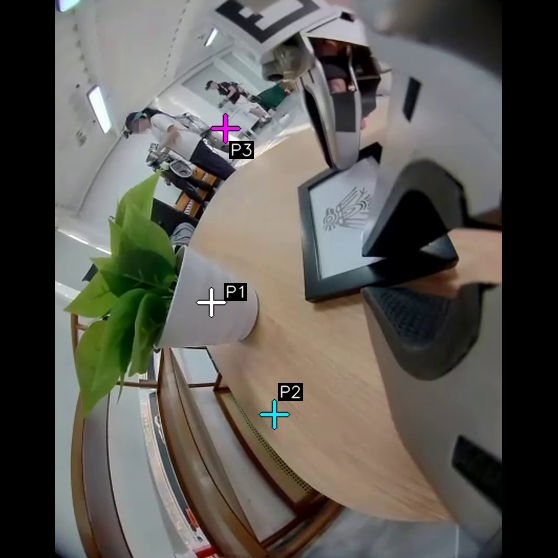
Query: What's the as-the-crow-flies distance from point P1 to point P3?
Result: 510.6 cm
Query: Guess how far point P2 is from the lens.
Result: 13.0 cm
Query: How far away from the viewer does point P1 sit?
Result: 14.3 cm
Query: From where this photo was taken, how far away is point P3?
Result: 308.1 cm
